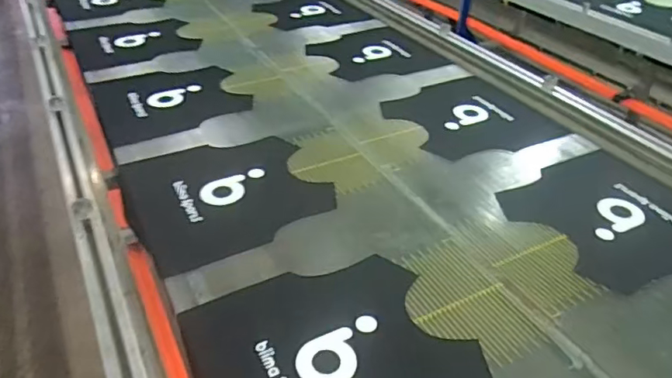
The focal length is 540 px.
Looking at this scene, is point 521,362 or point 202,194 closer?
point 521,362

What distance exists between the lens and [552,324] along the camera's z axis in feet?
2.95

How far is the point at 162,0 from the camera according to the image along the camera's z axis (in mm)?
2262

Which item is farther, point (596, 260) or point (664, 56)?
point (664, 56)

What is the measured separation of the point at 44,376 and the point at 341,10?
5.521 ft

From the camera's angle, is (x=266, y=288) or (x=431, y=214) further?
(x=431, y=214)

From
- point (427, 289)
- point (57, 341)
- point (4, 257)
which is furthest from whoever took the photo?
point (4, 257)

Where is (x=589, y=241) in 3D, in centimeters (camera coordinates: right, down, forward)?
(51.6, 10.7, 109.4)

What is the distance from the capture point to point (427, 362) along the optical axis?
0.81 meters

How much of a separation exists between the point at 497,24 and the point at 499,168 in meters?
1.70

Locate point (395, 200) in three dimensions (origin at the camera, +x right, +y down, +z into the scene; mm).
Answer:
(130, 25, 1179)

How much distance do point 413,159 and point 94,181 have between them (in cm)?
75.3

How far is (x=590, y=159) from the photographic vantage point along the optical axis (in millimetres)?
1254

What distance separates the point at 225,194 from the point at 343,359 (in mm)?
504

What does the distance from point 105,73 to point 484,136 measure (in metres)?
1.20

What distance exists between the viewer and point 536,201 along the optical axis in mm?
1201

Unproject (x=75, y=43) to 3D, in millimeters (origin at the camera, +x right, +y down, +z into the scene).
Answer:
(-978, -547, 2018)

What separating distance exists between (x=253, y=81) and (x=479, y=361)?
1115 millimetres

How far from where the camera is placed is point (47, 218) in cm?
209.7

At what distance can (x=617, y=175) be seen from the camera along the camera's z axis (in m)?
1.21

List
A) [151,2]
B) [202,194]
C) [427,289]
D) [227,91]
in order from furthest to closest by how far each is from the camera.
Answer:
[151,2] > [227,91] > [202,194] > [427,289]

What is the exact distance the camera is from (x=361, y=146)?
4.431ft

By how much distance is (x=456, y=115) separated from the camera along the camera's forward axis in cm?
150.7
